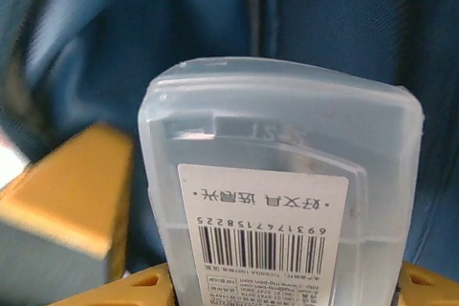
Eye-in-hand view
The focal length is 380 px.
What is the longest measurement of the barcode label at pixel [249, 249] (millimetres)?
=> 22 mm
